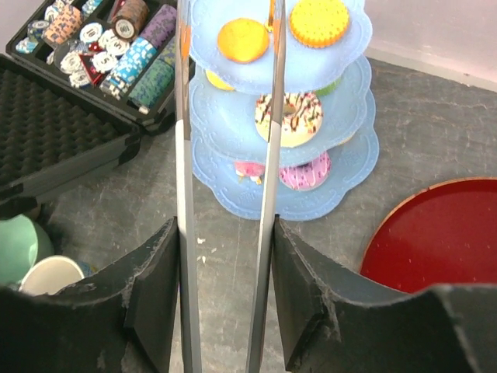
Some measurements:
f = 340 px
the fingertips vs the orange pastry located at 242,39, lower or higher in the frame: lower
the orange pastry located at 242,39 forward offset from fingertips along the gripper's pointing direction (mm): 190
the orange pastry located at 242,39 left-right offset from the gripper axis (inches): right: 0.5
